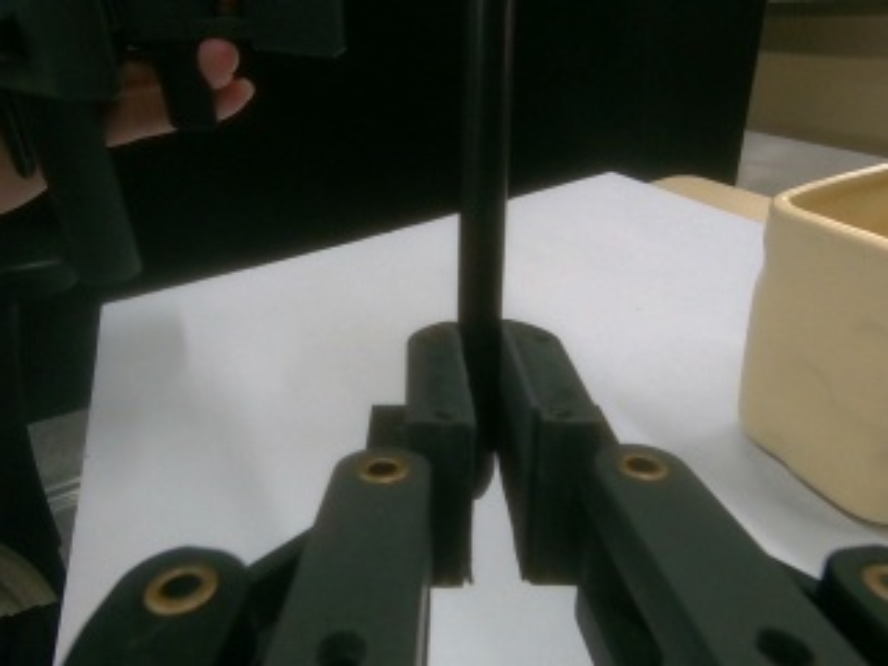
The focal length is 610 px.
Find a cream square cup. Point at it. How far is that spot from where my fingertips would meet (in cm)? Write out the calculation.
Where the fingertips would meet: pixel (471, 367), depth ≈ 11.2 cm
Cream square cup: pixel (875, 392), depth ≈ 19.9 cm
Forward = object depth − fingertip depth = 19.9 − 11.2 = 8.7 cm
Right of the fingertips ≈ 14.1 cm
Down from the fingertips ≈ 1.3 cm
Distance = √(forward² + right² + down²) = √(8.7² + 14.1² + 1.3²) = 16.6 cm
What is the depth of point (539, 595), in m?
0.22
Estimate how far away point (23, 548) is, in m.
0.43
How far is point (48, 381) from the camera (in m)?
1.15
